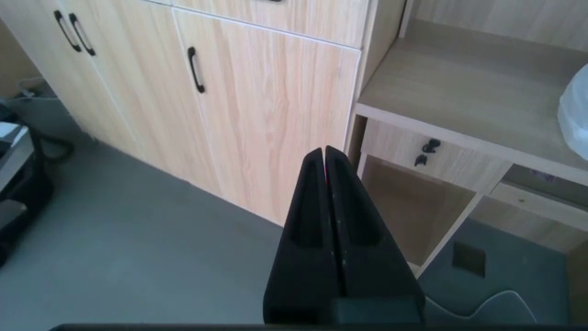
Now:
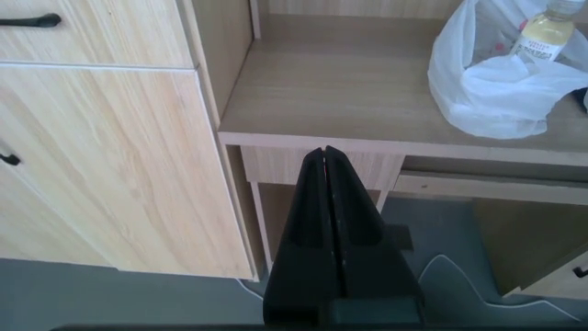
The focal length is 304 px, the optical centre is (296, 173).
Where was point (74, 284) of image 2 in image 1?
[189, 200]
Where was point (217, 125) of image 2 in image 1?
[357, 97]
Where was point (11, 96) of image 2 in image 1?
[224, 43]
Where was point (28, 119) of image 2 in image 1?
[226, 62]
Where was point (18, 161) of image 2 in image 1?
[204, 90]
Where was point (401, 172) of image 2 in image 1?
[502, 180]
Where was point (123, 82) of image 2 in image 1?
[304, 48]
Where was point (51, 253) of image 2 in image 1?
[184, 170]
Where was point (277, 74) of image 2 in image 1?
[413, 70]
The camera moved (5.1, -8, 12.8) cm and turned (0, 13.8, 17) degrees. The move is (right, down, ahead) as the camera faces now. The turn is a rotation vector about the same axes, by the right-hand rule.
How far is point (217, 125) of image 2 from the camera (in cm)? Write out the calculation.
Same point in image 1: (357, 97)
Lens distortion: small
Corrected for the turn = (357, 97) rotated by (0, -13.8, -17) degrees = (259, 94)
Shift in x = 259 − 217 = 42 px
Pixels from centre = 259 − 296 = -37 px
Depth = (focal length × move right − pixels from centre × move ahead) / shift = (304 × 5.1 − (-37) × 12.8) / 42 = (1550.4 − (-473.6)) / 42 = 2024 / 42 = 48.2 cm
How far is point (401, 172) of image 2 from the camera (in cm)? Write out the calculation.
Same point in image 1: (502, 180)
Lens distortion: small
Corrected for the turn = (502, 180) rotated by (0, -13.8, -17) degrees = (404, 136)
Shift in y = 136 − 172 = -36 px
Pixels from centre = 136 − 173 = -37 px
Depth = (focal length × move down − pixels from centre × move ahead) / shift = (304 × (-8) − (-37) × 12.8) / (-36) = (-2432 − (-473.6)) / (-36) = -1958.4 / (-36) = 54.4 cm
